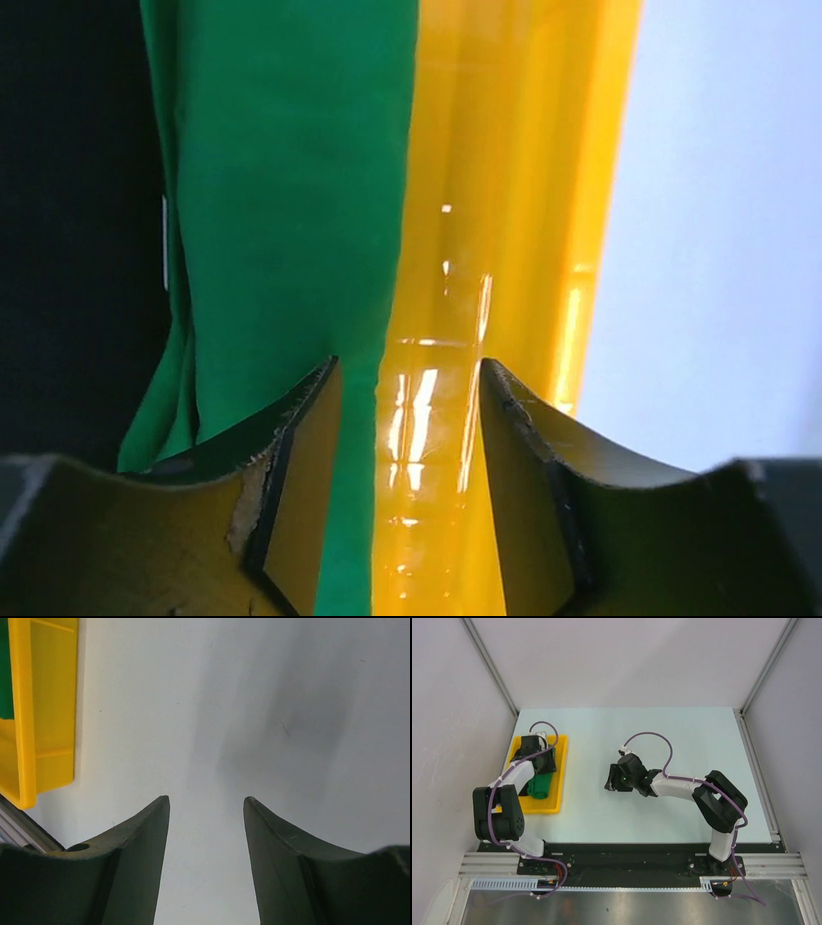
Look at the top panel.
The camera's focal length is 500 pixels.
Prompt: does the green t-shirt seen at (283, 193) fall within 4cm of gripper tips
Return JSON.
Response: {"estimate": false}

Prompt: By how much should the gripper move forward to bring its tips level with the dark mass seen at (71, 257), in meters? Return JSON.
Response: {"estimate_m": 0.031}

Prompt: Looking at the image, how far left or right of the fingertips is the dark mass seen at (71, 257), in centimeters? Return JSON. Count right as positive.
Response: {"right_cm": -10.5}

